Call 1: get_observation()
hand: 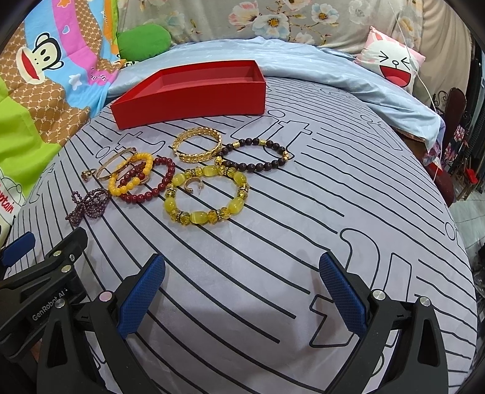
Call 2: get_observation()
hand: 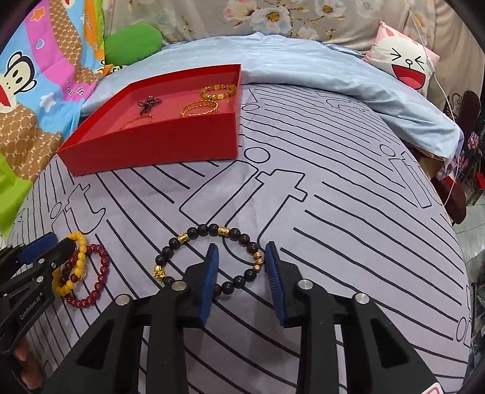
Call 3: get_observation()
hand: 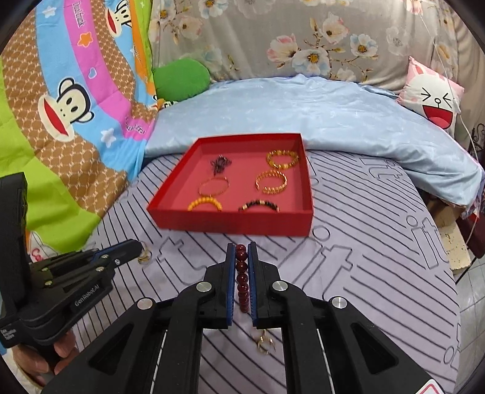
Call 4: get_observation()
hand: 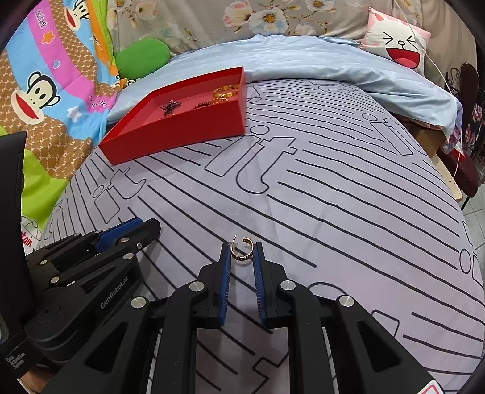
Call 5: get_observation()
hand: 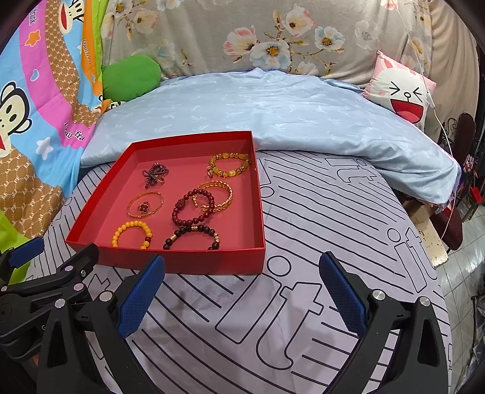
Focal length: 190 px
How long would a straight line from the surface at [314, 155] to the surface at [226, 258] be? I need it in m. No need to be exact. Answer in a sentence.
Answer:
The direct distance between the surface at [314, 155] and the surface at [226, 258] works out to 0.28 m.
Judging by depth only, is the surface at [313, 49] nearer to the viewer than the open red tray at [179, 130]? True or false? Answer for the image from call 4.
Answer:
False.
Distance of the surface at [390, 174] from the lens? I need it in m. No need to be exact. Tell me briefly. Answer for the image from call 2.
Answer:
The depth at the surface at [390, 174] is 0.17 m.
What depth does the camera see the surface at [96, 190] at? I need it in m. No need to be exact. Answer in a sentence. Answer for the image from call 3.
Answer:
Judging by eye, the surface at [96, 190] is 0.39 m from the camera.
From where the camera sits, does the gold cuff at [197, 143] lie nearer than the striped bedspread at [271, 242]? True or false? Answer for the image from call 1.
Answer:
False.
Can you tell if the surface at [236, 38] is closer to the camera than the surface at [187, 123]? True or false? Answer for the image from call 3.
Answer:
False.
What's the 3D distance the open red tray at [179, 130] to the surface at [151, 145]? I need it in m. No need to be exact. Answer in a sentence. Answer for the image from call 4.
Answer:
The distance of the open red tray at [179, 130] from the surface at [151, 145] is about 0.05 m.
